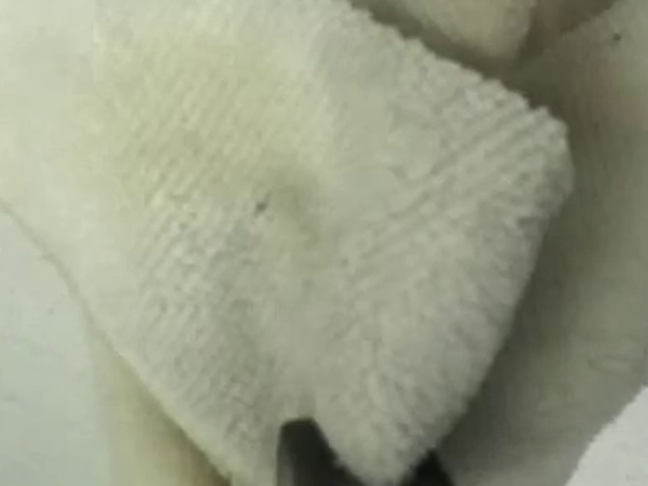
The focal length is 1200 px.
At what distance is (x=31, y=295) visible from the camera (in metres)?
0.431

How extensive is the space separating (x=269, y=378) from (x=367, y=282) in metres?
0.020

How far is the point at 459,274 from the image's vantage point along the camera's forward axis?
15.6cm

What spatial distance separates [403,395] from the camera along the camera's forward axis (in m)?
0.156

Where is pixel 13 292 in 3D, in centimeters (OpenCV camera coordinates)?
(-11.4, 1.8, 43.1)

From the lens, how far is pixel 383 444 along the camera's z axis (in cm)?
15.6

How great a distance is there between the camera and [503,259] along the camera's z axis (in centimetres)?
15.7

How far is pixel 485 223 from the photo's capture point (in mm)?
156

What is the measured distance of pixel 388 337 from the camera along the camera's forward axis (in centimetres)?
15.6

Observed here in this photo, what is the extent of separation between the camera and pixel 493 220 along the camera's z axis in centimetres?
15.7

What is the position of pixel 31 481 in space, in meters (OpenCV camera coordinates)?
(-0.131, 0.107, 0.522)

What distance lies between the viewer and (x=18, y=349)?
1.499 ft

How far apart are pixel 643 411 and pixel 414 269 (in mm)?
281

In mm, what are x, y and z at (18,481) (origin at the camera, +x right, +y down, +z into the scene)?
(-137, 108, 523)
